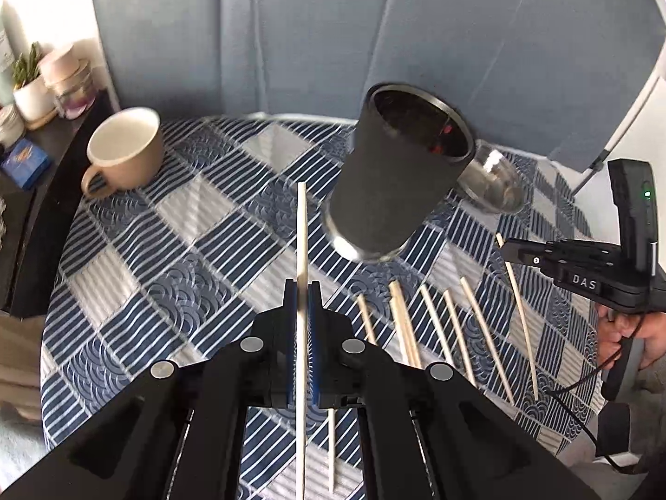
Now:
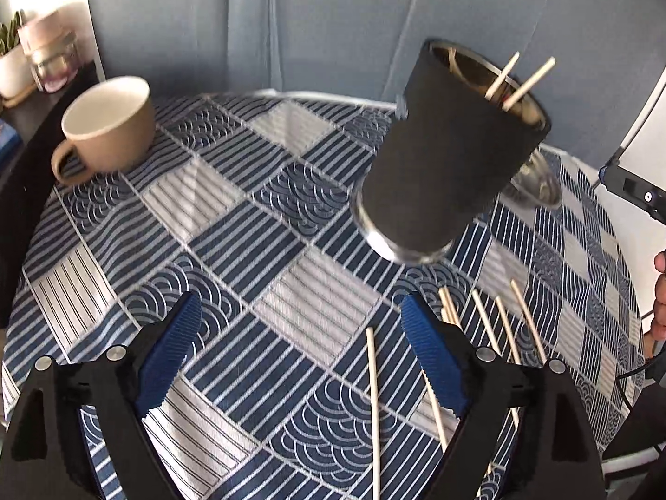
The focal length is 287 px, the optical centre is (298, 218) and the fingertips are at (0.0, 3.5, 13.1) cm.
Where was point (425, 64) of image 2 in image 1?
[366, 110]
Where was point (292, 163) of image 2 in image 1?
[275, 179]
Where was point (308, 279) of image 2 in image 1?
[283, 272]
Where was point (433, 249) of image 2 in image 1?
[387, 250]
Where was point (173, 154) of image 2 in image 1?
[180, 173]
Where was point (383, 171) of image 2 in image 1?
[341, 190]
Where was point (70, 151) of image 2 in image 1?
[97, 174]
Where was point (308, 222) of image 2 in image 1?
[285, 228]
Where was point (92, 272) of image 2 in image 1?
[119, 268]
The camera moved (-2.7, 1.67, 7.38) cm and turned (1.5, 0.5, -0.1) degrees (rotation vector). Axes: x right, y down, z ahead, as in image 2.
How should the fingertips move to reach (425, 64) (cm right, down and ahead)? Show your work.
In image 1: (366, 110)
Lens distortion: too large to triangulate
Depth ≈ 14.8 cm
Right of the camera ≈ 8.0 cm
Down from the camera ≈ -9.7 cm
From the fingertips = (right, down, depth) - fingertips = (8.0, -9.7, 14.8) - (0.0, 3.5, 13.1) = (8.0, -13.2, 1.7) cm
Would the fingertips close on that exact spot? no
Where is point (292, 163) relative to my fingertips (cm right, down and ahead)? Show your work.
In image 1: (275, 179)
Lens distortion: small
With the camera's turn undone = (275, 179) rotated by (-1.5, -0.5, 0.1) degrees = (273, 187)
Parallax in y = 187 - 163 = 24 px
Pixels from centre = 187 - 218 = -31 px
Depth = (focal length * move down - pixels from centre * move ahead) / parallax = (287 * 1.67 - (-31) * 7.38) / 24 = (479.29 - (-228.78)) / 24 = 708.07 / 24 = 29.5 cm
Right of the camera = (x - centre x) * depth / focal length = (292 - 298) * 29.5 / 287 = -0.6 cm
Down from the camera = (y - centre y) * depth / focal length = (163 - 218) * 29.5 / 287 = -5.7 cm
From the fingertips = (right, down, depth) - fingertips = (-0.6, -5.7, 29.5) - (0.0, 3.5, 13.1) = (-0.6, -9.2, 16.4) cm
Would the fingertips close on that exact spot? no
